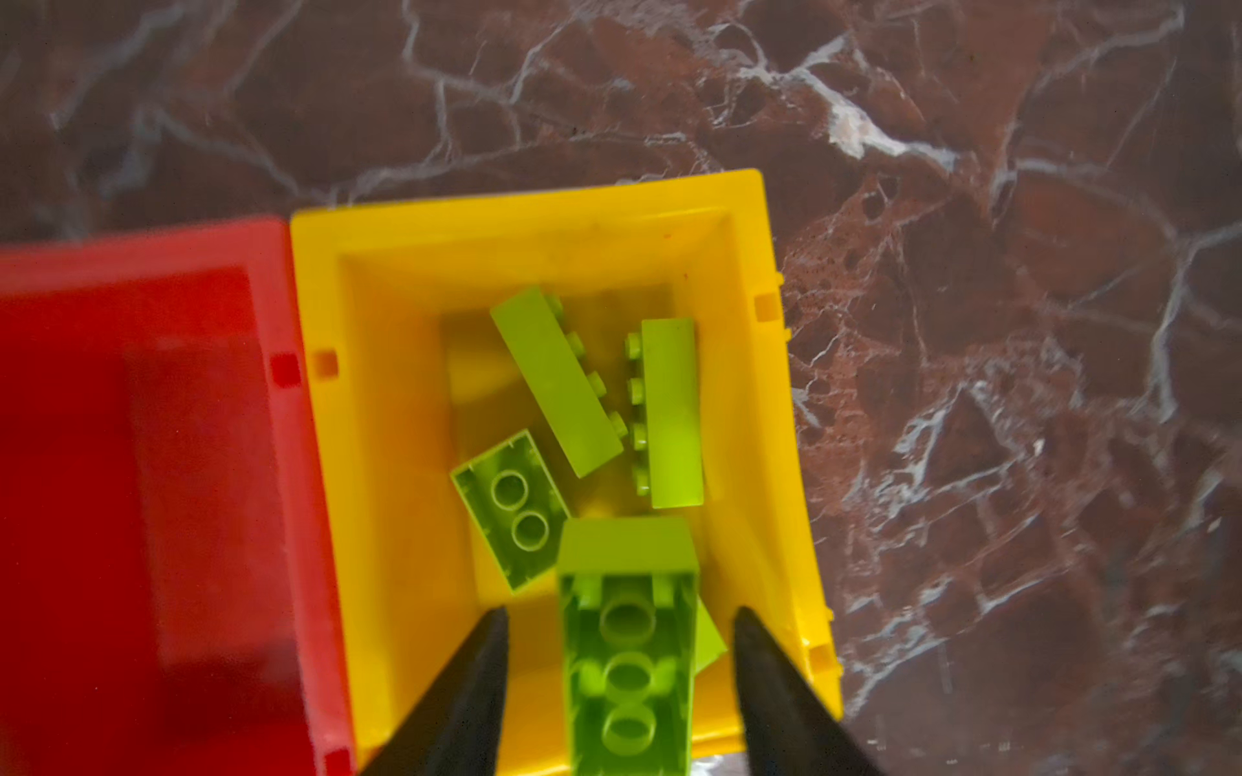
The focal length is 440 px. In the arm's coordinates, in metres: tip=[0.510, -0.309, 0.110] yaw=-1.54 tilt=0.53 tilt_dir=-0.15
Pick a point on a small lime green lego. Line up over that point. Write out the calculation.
Small lime green lego: pixel (515, 505)
Going straight down, the gripper lands at: (614, 638)
Offset right in the image ~ -0.030 m
Offset up in the image ~ 0.014 m
Image right, in the arm's axes = (cos(yaw), sin(yaw)) = (cos(-1.54), sin(-1.54)) = (0.031, -1.000)
Image up, in the arm's axes = (-sin(yaw), cos(yaw)) = (1.000, 0.031)
Move = offset right * image right + offset up * image up = -0.030 * (0.031, -1.000) + 0.014 * (1.000, 0.031) = (0.013, 0.030) m
New position = tip + move = (0.510, -0.309) + (0.013, 0.030) = (0.523, -0.279) m
Length of the move = sqrt(0.013**2 + 0.030**2) = 0.033 m
Lined up already (within 0.02 m)? 0.033 >= 0.02, so no
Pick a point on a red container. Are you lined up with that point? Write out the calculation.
Red container: pixel (174, 667)
Going straight down, the gripper lands at: (614, 638)
Offset right in the image ~ -0.164 m
Offset up in the image ~ -0.047 m
Image right, in the arm's axes = (cos(yaw), sin(yaw)) = (cos(-1.54), sin(-1.54)) = (0.031, -1.000)
Image up, in the arm's axes = (-sin(yaw), cos(yaw)) = (1.000, 0.031)
Move = offset right * image right + offset up * image up = -0.164 * (0.031, -1.000) + (-0.047) * (1.000, 0.031) = (-0.052, 0.163) m
New position = tip + move = (0.510, -0.309) + (-0.052, 0.163) = (0.458, -0.146) m
Length of the move = sqrt((-0.052)**2 + 0.163**2) = 0.171 m
Lined up (within 0.02 m)? 0.171 >= 0.02, so no
